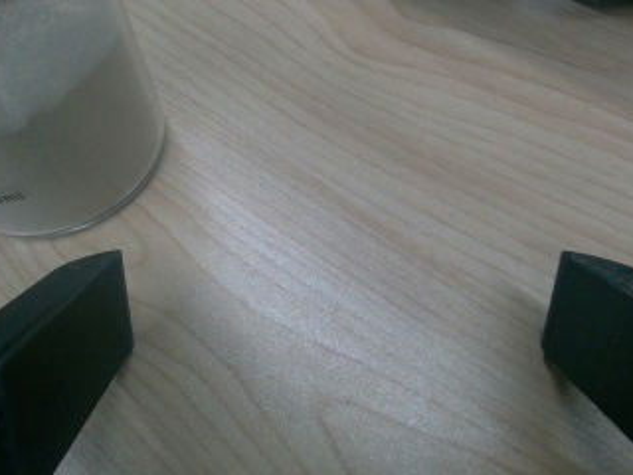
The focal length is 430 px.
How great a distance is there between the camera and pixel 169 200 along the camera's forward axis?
3.89 inches

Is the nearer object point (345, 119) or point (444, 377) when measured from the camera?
point (444, 377)

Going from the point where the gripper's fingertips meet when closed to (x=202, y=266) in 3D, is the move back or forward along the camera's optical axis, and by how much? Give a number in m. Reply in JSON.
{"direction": "back", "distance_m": 0.021}

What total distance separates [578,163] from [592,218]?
0.63 inches

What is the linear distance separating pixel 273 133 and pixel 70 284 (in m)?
0.064

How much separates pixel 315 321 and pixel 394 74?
75mm

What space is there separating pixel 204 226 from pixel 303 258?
0.024 metres

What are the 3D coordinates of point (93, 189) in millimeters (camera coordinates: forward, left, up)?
(88, 47, 10)

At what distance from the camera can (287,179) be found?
0.103m

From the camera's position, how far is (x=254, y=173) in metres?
0.103

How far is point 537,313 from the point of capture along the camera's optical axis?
0.090 meters

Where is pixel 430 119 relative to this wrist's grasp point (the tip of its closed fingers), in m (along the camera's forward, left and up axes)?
(0.001, -0.026, 0.037)

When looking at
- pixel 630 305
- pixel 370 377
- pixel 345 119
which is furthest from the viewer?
pixel 345 119

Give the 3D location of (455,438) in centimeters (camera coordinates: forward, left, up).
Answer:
(7.8, -2.5, -3.6)

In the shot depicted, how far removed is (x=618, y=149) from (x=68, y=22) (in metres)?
0.125

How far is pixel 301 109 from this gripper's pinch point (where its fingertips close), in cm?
4.1

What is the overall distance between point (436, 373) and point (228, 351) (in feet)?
0.132

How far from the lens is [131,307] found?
8.7cm

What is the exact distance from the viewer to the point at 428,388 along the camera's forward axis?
8.2 cm

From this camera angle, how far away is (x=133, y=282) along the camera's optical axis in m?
0.089

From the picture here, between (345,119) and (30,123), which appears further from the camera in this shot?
(345,119)

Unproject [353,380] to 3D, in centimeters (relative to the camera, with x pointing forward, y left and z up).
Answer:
(8.2, -0.7, -2.7)

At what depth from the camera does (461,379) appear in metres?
0.083

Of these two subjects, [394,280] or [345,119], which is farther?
[345,119]

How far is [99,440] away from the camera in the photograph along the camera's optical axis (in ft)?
0.245

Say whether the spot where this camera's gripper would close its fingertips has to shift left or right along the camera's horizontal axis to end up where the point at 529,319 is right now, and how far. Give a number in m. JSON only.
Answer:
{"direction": "right", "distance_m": 0.040}

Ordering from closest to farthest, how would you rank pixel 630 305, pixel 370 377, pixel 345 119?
pixel 630 305 → pixel 370 377 → pixel 345 119
